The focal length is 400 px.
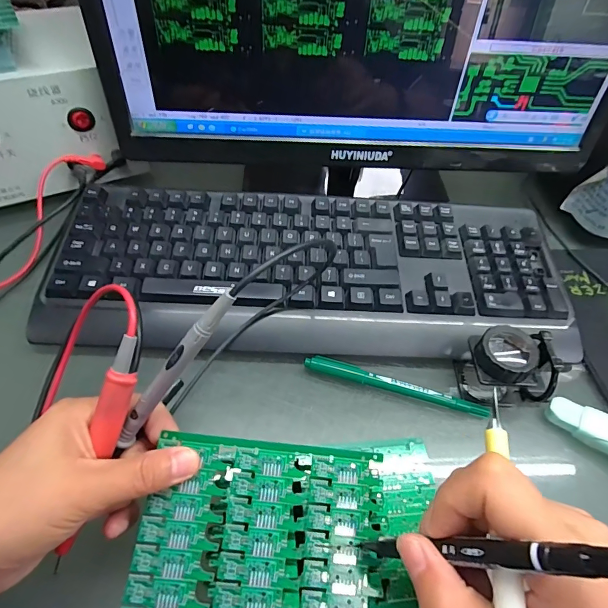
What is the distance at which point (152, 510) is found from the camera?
21.2 cm

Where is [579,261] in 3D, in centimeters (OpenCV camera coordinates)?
(28.4, -4.4, 41.2)

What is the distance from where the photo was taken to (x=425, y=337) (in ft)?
1.06

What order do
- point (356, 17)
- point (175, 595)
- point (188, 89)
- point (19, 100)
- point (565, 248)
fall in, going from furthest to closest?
point (188, 89) → point (565, 248) → point (19, 100) → point (356, 17) → point (175, 595)

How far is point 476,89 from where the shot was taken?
1.121 feet

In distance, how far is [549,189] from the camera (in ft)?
1.56

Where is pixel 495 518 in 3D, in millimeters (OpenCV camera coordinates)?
(69, 77, 143)

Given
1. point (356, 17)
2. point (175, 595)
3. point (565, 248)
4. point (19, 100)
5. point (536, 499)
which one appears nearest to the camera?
point (536, 499)

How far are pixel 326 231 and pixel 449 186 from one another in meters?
0.25

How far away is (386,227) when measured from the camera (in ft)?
1.21

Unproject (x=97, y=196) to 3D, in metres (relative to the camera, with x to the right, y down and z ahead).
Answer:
(-0.189, -0.099, 0.367)

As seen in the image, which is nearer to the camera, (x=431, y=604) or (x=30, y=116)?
(x=431, y=604)

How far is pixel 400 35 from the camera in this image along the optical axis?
1.028 ft

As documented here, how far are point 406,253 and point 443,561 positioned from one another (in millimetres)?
250

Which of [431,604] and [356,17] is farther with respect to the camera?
[356,17]

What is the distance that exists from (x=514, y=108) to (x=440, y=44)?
91mm

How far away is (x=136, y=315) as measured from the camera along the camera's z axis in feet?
0.68

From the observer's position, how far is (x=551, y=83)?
1.117 ft

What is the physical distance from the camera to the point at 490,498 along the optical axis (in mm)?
145

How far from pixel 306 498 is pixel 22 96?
39.1 centimetres

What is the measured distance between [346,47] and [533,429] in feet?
1.08

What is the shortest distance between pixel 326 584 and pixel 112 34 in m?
0.40

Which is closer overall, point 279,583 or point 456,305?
point 279,583
